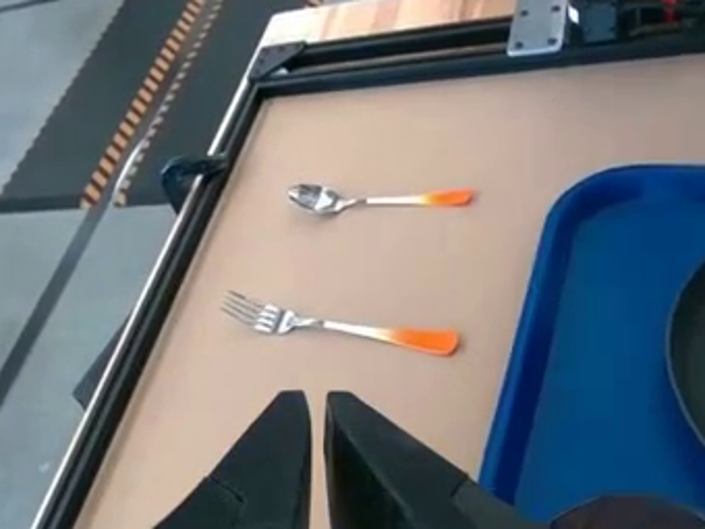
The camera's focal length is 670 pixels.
What's the distance from my viewpoint to the point at (100, 285)?
1. 5.8 feet
2. 12.1 feet
-> 1. 5.8 feet
Estimate depth: the point at (86, 158).
1. 11.8 feet
2. 7.2 feet
-> 2. 7.2 feet
whats closer to the camera the point at (270, 266) or the point at (133, 214)
1. the point at (133, 214)
2. the point at (270, 266)
-> 2. the point at (270, 266)
What is the true 3D distance from the point at (38, 268) to the point at (270, 266)?
1. 4.8 feet
2. 2.8 feet
-> 1. 4.8 feet
For the log: distance between the point at (133, 214) and the point at (100, 285)?
1. 1.2 feet
2. 1.7 feet
3. 0.9 feet
4. 0.6 feet
-> 3. 0.9 feet
